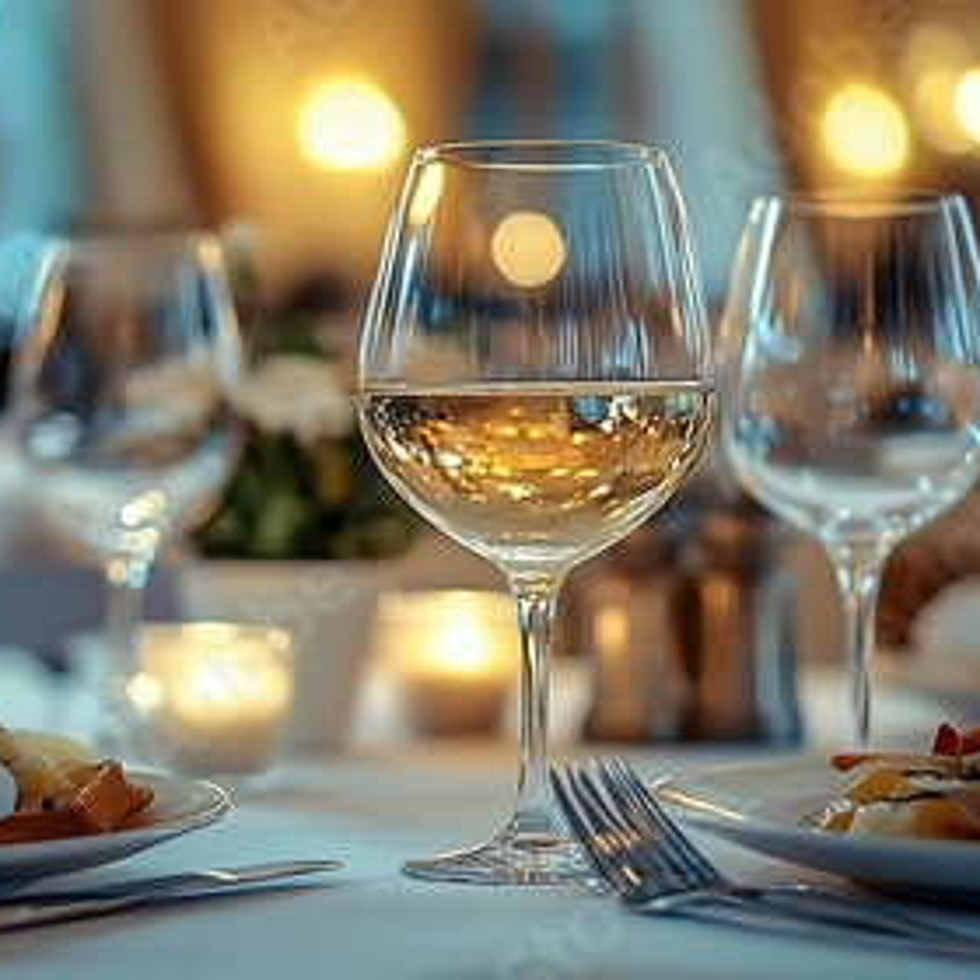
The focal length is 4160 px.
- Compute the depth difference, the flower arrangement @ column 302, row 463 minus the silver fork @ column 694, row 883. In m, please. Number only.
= 0.61
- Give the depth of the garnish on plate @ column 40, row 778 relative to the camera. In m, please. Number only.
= 1.27
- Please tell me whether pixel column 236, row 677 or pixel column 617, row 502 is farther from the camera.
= pixel column 236, row 677
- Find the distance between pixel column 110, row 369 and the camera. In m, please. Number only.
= 1.72
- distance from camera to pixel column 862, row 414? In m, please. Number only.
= 1.54
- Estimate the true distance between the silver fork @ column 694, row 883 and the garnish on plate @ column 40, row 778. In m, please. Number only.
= 0.21
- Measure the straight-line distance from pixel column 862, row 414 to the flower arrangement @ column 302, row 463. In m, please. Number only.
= 0.35
